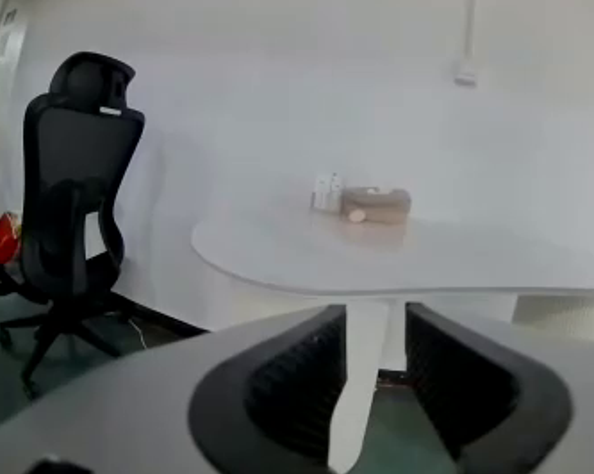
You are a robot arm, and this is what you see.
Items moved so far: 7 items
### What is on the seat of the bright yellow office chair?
There is no bright yellow office chair here; the office chair in view is black.

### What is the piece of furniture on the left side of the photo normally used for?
It is normally used for sitting on, such as at a desk.

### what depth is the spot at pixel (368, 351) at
Roughly 23.0 in from the viewpoint.

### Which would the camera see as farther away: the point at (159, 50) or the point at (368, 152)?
The point at (159, 50) is the farther one.

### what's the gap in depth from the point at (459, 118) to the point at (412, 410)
Roughly 7.4 in.

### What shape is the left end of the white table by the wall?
The left end of the table is rounded.

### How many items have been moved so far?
7 items

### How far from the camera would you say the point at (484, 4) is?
Roughly 23.5 in.

